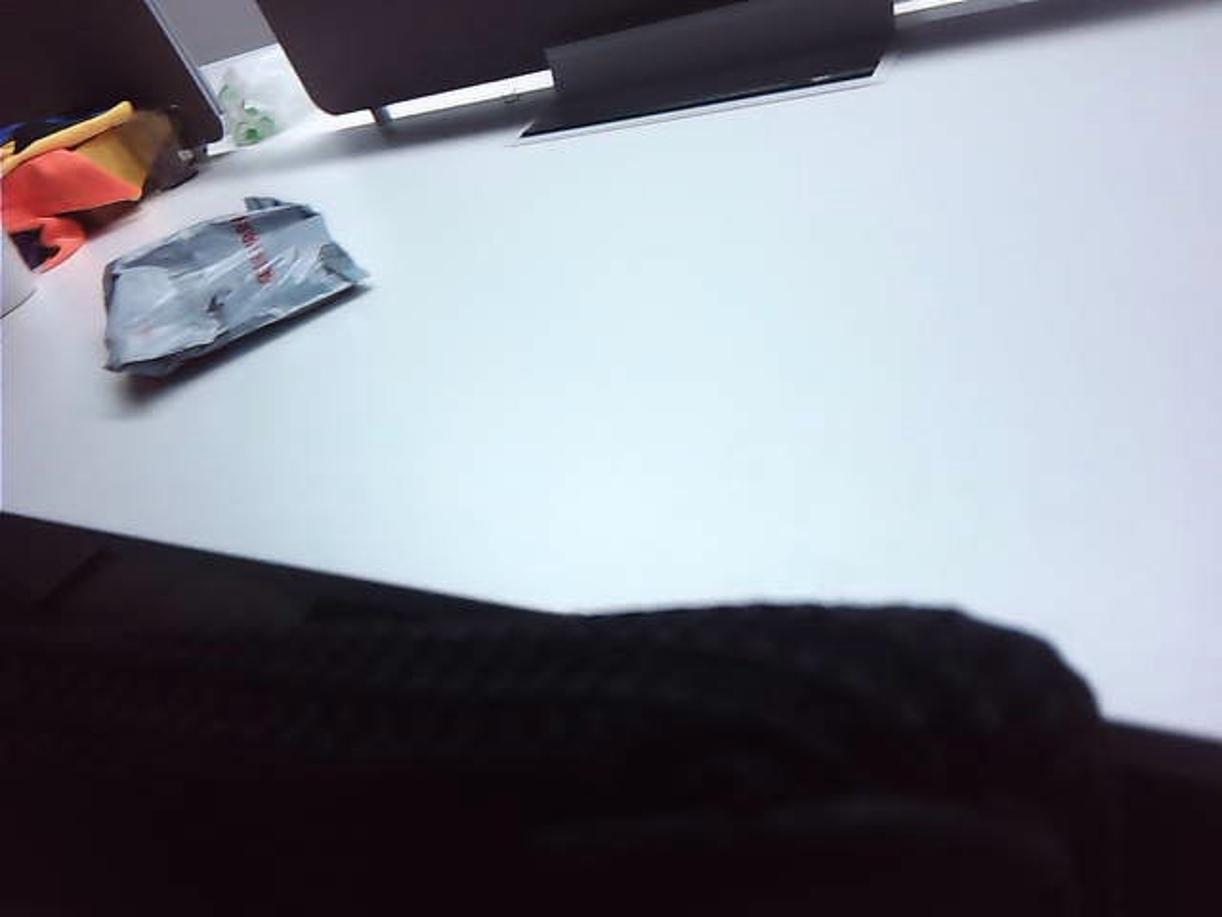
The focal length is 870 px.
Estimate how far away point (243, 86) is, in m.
1.455
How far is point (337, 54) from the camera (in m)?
1.120
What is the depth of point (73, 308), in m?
1.011
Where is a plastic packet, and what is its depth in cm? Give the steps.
Pixel: (201, 287)
Edge pixels: (106, 332), (327, 231)
Size in the image = √((327 − 106)² + (332 − 231)²) = 243 px
True size ≈ 21.3 cm
Distance from the camera = focal length × true size / size in the image = 870 × 21.3 / 243 = 76.3 cm
